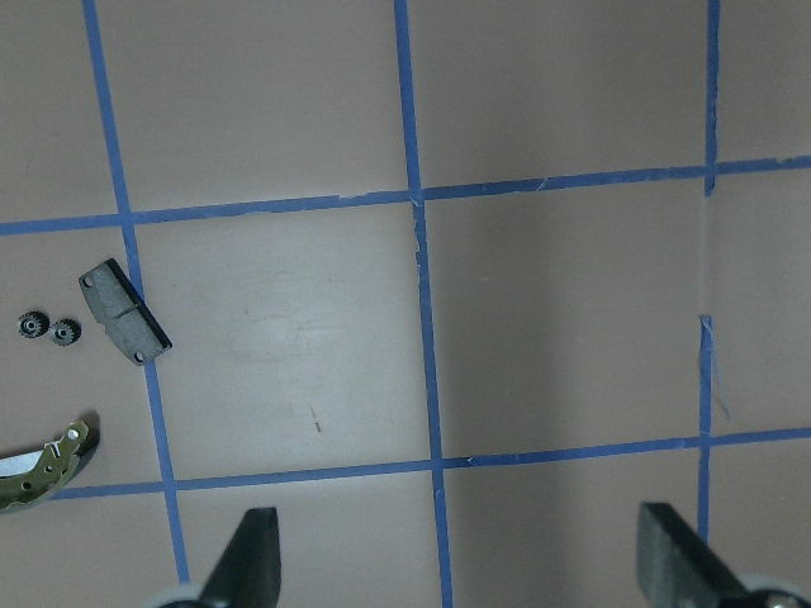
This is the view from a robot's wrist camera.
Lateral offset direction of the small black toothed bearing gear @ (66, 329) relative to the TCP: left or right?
left
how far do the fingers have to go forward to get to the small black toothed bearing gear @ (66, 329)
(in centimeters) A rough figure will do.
around 33 cm
